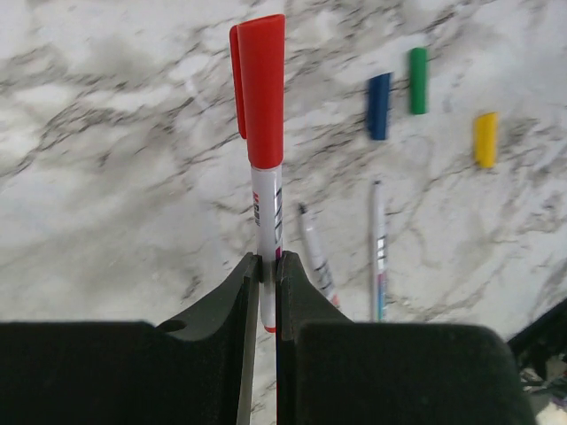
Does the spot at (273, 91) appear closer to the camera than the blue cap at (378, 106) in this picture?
yes
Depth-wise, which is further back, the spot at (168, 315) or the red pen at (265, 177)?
the spot at (168, 315)
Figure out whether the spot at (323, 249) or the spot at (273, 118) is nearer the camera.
the spot at (273, 118)
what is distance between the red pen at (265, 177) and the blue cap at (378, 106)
approx. 14.0 cm
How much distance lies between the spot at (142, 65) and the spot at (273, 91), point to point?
approx. 11.2 cm
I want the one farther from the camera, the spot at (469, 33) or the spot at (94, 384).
the spot at (469, 33)
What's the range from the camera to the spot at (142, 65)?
approx. 16.8 cm
